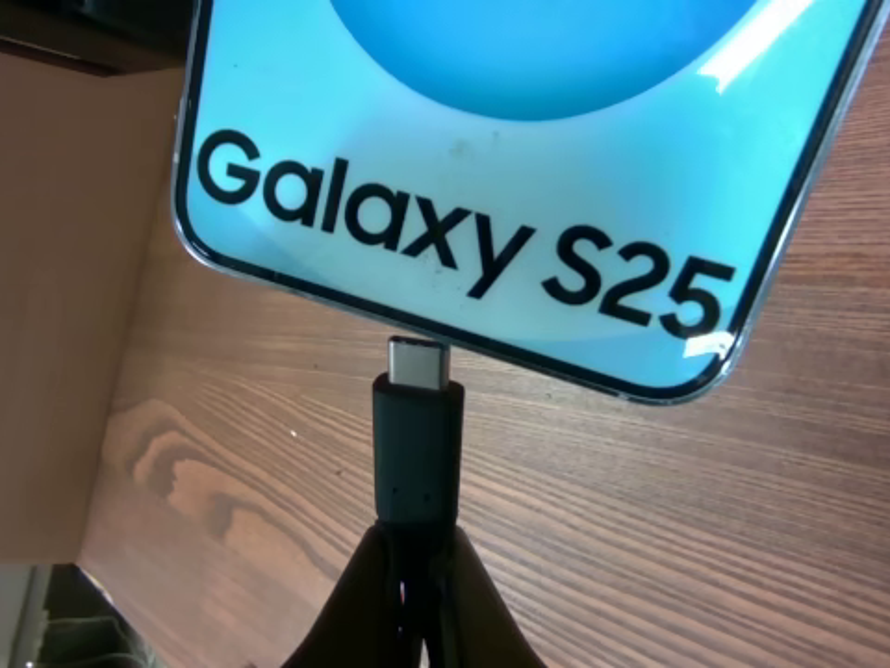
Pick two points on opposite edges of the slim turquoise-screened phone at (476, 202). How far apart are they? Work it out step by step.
Actual size ≈ 8.6 cm
Opposite edges: (173, 202), (805, 202)
Apparent size = 805 - 173 = 632 px
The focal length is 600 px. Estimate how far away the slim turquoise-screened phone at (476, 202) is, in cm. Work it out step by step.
Depth = focal length · actual size / apparent size = 600 · 8.6 / 632 = 8.2 cm
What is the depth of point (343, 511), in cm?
45.0
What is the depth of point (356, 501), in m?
0.443
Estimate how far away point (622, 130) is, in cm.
7.6
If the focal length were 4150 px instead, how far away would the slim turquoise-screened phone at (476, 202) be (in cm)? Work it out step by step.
Depth = focal length · actual size / apparent size = 4150 · 8.6 / 632 = 56.5 cm
